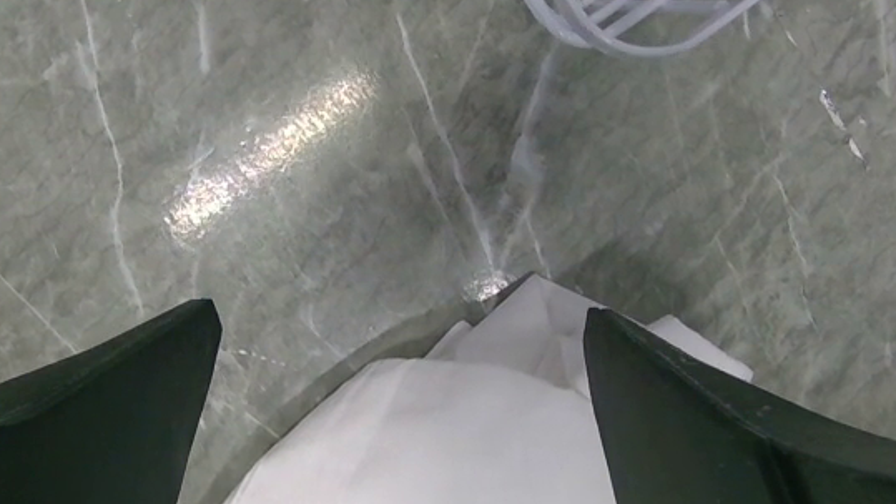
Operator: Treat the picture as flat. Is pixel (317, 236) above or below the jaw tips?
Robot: above
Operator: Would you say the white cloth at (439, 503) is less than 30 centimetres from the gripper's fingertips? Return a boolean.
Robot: true
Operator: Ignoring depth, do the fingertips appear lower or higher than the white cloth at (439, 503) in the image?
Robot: higher
